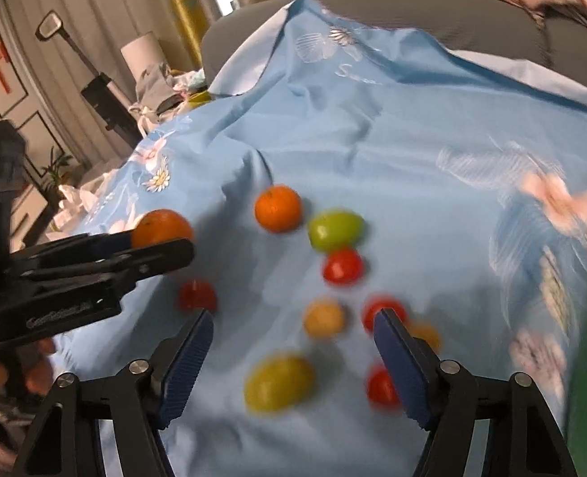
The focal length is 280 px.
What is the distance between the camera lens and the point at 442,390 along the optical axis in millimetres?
65

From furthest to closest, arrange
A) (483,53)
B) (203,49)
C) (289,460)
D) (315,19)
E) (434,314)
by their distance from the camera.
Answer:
(203,49) → (315,19) → (483,53) → (434,314) → (289,460)

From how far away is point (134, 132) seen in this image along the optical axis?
113.4 centimetres

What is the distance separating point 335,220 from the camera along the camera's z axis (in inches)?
7.89

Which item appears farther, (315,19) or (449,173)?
(315,19)

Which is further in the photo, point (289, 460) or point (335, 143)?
point (335, 143)

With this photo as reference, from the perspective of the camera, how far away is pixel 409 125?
0.291 meters

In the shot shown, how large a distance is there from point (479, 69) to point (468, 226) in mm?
343

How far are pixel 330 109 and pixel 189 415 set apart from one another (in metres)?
0.338

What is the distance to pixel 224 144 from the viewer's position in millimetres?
324

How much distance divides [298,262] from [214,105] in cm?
43.1

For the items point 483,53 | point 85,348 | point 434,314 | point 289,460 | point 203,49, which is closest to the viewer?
point 289,460

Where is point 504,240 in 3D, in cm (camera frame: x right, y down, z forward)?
(16.2, 0.2, 16.7)

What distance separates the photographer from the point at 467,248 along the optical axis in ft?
0.596

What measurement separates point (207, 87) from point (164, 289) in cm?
62.0

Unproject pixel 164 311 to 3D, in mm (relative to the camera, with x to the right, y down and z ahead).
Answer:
(-108, 61, 207)

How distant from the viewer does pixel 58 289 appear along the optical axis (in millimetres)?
83

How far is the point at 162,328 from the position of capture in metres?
0.197

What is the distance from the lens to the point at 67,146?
5.288ft

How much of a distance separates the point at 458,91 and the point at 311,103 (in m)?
0.244

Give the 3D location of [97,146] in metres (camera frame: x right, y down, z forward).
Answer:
(-1.429, -0.671, 1.570)

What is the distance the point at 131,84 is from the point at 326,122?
4.493 ft

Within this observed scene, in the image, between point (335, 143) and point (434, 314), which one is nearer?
point (434, 314)
